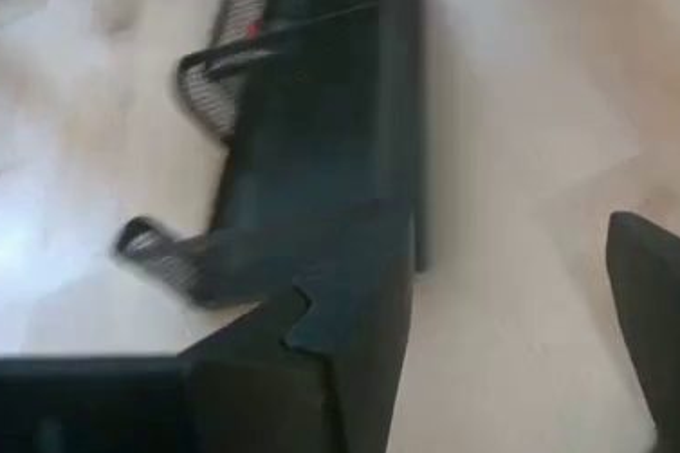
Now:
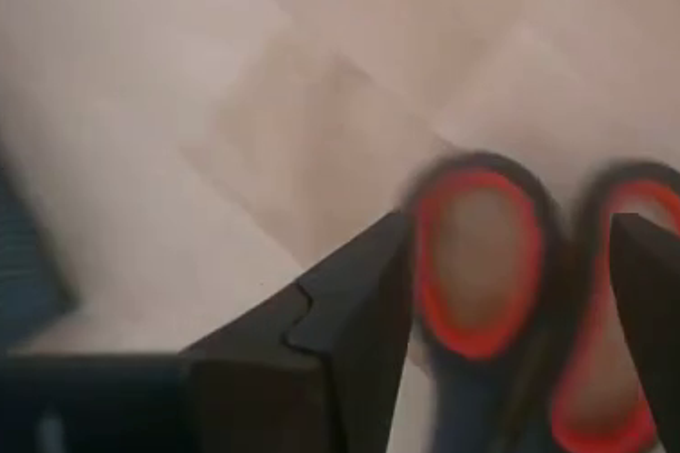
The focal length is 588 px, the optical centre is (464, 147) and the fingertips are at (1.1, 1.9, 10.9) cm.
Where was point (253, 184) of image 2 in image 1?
[574, 242]
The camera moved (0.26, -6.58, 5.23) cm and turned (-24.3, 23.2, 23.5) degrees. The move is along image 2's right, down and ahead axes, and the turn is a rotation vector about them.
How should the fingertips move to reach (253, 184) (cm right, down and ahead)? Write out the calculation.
Same point in image 1: (574, 242)
Lens distortion: small
With the camera's turn undone = (574, 242) rotated by (24.3, -23.2, -23.5) degrees = (312, -12)
Parallax in y = -12 - 184 = -196 px
Pixels from centre = -12 - 147 = -159 px
Depth = (focal length * move down - pixels from centre * move ahead) / parallax = (588 * (-6.58) - (-159) * 5.23) / (-196) = (-3869.04 - (-831.57)) / (-196) = -3037.47 / (-196) = 15.5 cm
Right of the camera = (x - centre x) * depth / focal length = (253 - 464) * 15.5 / 588 = -5.6 cm
Down from the camera = (y - centre y) * depth / focal length = (184 - 147) * 15.5 / 588 = 1.0 cm
From the fingertips = (right, down, depth) - fingertips = (-5.6, 1.0, 15.5) - (1.1, 1.9, 10.9) = (-6.7, -0.9, 4.6) cm
Between the fingers? no
